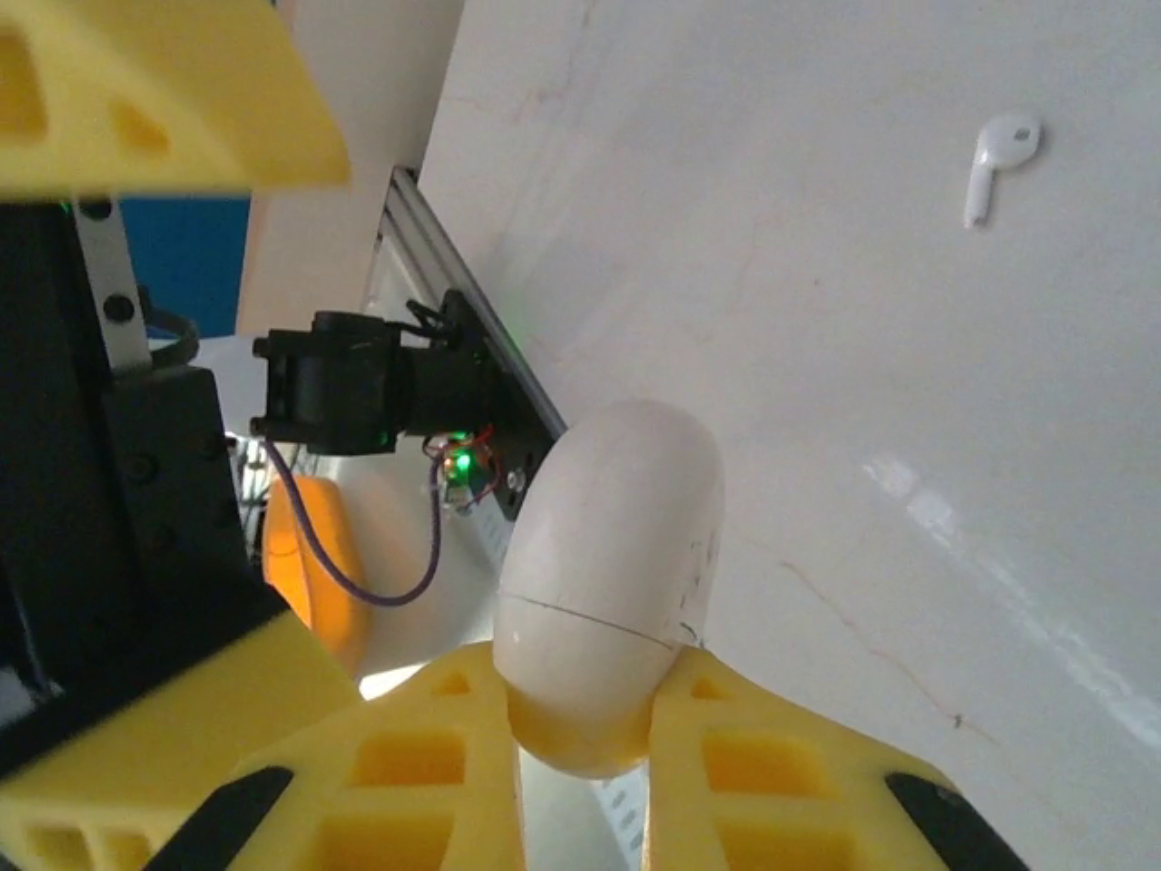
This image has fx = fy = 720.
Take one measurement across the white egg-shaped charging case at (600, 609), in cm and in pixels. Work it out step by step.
Actual size ≈ 4.4 cm
Edges: (569, 772), (641, 400)
Size in the image = √((641 - 569)² + (772 - 400)²) = 379 px
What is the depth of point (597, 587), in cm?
7.5
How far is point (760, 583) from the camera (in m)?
0.300
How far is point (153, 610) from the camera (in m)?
0.140
